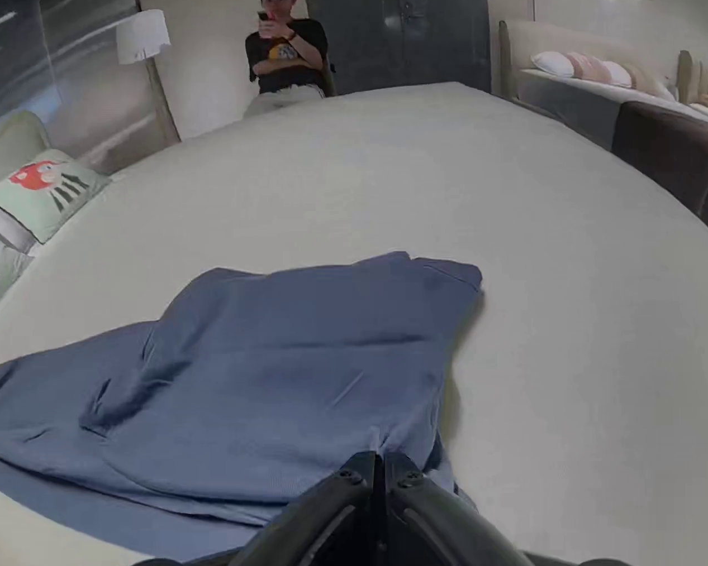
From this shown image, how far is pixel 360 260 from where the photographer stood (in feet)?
0.793

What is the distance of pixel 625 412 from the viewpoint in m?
0.114

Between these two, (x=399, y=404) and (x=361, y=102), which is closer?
(x=399, y=404)

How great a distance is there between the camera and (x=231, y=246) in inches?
12.06

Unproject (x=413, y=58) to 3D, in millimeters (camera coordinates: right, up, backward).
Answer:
(432, 1883, -2217)

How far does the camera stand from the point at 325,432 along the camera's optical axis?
12.6cm

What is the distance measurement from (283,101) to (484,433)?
160.4cm

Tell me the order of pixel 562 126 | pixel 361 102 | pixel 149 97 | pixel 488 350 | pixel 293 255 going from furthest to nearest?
pixel 149 97, pixel 361 102, pixel 562 126, pixel 293 255, pixel 488 350

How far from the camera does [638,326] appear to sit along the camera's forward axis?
0.149 meters

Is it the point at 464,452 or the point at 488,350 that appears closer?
the point at 464,452

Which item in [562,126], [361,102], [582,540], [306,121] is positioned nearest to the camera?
[582,540]

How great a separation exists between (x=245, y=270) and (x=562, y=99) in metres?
2.232

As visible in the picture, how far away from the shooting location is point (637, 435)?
10.3 centimetres

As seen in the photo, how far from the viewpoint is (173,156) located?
36.30 inches

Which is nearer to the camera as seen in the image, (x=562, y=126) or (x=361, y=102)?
(x=562, y=126)

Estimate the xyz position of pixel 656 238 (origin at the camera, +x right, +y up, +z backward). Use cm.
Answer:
(28.6, 5.4, -20.9)

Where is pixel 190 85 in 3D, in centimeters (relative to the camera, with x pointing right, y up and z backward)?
(-139.2, 168.1, -215.2)

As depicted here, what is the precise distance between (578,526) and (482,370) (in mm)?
94

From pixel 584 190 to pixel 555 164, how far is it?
76 millimetres

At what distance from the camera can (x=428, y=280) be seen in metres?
0.193

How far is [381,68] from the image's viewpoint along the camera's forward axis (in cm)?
227.9

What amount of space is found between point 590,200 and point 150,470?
42.4 cm

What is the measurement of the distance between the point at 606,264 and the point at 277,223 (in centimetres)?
30.3
